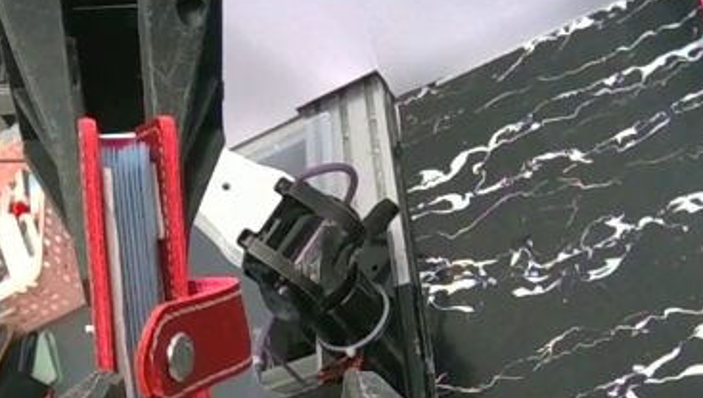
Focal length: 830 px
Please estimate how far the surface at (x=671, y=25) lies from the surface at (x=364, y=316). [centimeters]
35.8 cm
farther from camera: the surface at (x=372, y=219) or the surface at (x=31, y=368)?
The surface at (x=31, y=368) is more distant.
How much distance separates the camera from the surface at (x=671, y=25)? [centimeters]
72.8 cm from the camera.
